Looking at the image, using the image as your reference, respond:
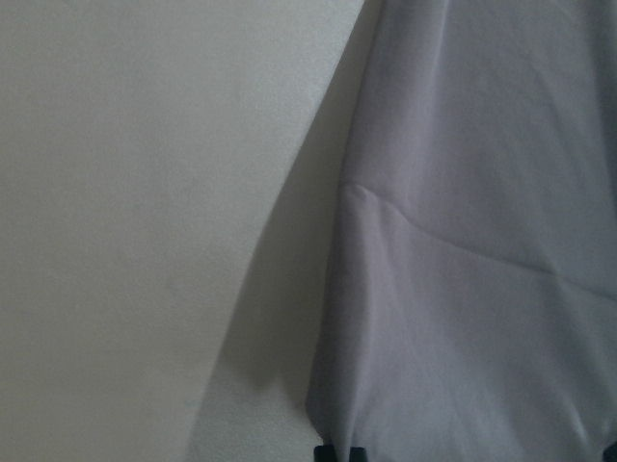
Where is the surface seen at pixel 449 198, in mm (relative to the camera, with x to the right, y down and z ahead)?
(71, -18, 226)

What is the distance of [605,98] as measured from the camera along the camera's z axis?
11.08 inches

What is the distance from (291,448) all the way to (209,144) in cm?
13.1

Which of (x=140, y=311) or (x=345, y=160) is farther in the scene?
(x=345, y=160)

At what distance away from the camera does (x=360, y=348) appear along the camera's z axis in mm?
165

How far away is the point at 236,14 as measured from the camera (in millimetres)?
188

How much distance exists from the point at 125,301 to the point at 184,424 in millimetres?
52

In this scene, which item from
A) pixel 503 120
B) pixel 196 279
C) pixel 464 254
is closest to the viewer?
pixel 196 279

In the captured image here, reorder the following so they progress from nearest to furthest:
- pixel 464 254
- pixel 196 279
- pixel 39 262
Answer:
pixel 39 262 → pixel 196 279 → pixel 464 254

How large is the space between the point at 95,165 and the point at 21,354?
0.070 m

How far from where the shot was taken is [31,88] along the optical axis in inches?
6.10

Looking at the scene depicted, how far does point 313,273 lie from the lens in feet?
0.647

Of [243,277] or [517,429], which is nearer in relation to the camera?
[243,277]

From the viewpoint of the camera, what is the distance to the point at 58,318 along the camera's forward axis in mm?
155

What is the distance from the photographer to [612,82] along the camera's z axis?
0.284 meters

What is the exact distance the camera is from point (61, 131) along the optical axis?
0.158m

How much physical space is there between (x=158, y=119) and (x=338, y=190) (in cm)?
7.7

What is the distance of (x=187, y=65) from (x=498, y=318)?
0.629 feet

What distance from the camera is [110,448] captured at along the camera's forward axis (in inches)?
6.29

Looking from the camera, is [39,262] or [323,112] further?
[323,112]

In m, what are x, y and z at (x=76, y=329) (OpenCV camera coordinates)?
(-0.082, 0.034, 0.157)

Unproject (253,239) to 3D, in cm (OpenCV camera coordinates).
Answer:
(-2.3, 0.2, 18.6)

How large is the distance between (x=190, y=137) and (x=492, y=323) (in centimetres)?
17.3
